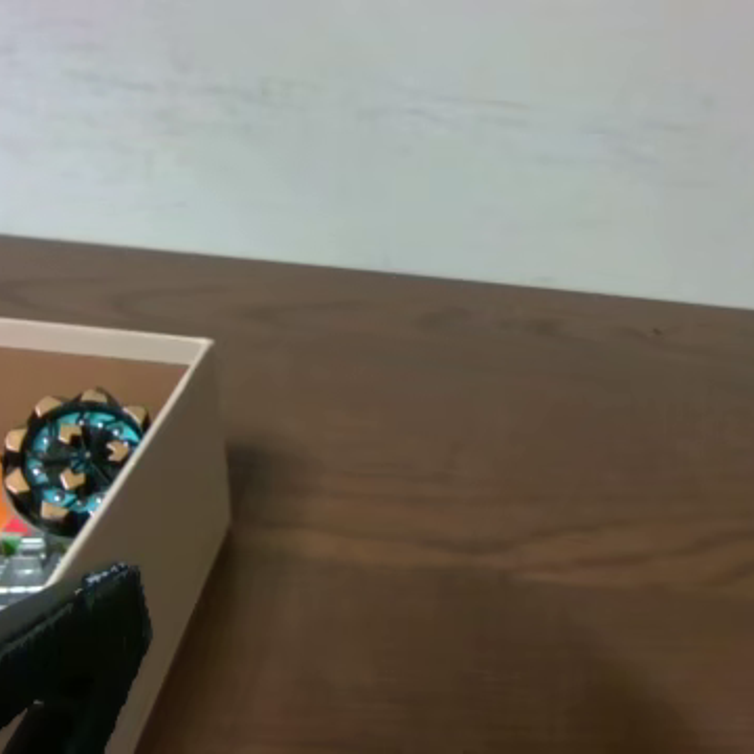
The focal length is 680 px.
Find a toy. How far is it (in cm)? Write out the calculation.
Position in the image: (74, 442)
Endpoints: (23, 516), (105, 391)
Apparent span = sqrt((105 - 23)^2 + (516 - 391)^2) = 149 px
Real span: about 4.8 cm
Distance from the camera = focal length * real span / apparent span = 680 * 4.8 / 149 = 21.9 cm
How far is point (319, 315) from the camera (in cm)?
52.5
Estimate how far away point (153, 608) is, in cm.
23.2
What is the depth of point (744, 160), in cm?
55.4
